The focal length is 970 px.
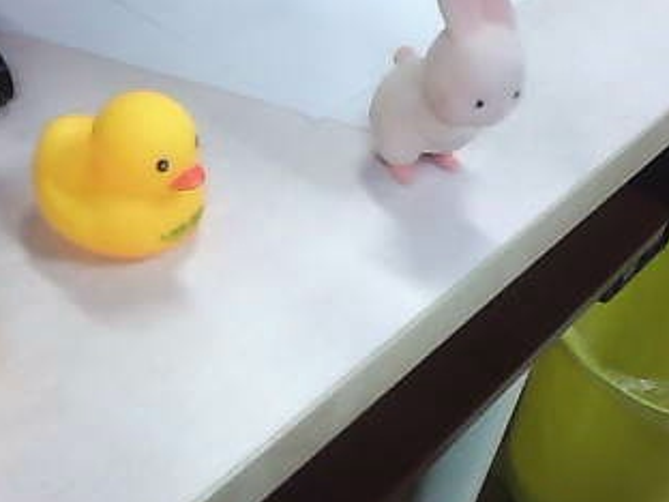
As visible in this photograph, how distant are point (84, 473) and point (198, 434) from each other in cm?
2.7

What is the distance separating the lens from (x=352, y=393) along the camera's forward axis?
0.832ft

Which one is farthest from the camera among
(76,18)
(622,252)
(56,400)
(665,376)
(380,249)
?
(665,376)

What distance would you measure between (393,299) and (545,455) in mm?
724

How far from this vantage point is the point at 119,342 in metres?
0.248

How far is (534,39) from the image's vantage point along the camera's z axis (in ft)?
1.261

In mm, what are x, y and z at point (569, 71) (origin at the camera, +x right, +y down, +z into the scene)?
(88, -67, 369)

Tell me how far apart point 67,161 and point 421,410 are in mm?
125

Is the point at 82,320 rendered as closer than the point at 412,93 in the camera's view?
Yes

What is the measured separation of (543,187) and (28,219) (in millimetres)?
160

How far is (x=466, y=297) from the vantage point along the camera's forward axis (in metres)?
0.286

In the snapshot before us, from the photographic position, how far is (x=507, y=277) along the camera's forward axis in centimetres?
30.6

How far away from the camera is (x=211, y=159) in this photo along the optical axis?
30.7 centimetres

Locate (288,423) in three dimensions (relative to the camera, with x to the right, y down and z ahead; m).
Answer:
(-0.011, 0.042, 0.235)

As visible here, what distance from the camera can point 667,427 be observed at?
83.2 centimetres

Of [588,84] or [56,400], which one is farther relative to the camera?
[588,84]

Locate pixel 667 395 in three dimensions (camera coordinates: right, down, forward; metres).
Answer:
(0.335, 0.146, 0.986)

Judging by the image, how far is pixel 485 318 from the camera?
12.72 inches

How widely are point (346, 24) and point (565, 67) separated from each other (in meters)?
0.085

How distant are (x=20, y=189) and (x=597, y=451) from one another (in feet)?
2.353

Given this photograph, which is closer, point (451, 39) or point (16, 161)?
point (451, 39)

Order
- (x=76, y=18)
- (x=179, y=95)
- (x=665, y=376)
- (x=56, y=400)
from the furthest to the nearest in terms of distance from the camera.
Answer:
1. (x=665, y=376)
2. (x=76, y=18)
3. (x=179, y=95)
4. (x=56, y=400)

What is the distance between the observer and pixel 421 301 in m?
0.271
